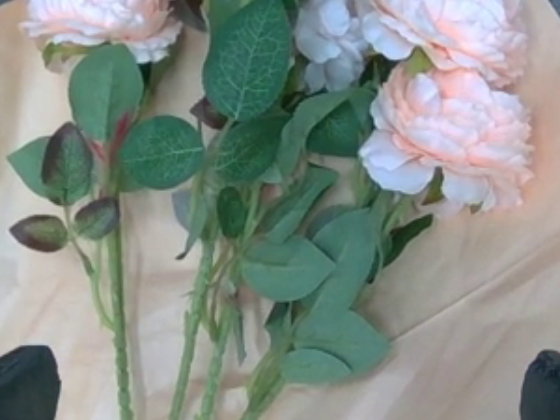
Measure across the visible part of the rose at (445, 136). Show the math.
Physical span ≈ 7.0 cm
Endpoints: (374, 106), (530, 172)
Apparent span = √((530 − 374)² + (172 − 106)²) = 169 px
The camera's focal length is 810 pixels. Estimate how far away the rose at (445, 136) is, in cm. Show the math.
Depth = focal length × physical span / apparent span = 810 × 7.0 / 169 = 33.6 cm
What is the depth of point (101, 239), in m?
0.40
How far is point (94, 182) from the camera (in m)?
0.39
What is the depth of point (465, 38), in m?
0.32
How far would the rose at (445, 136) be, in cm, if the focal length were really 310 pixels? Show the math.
Depth = focal length × physical span / apparent span = 310 × 7.0 / 169 = 12.8 cm
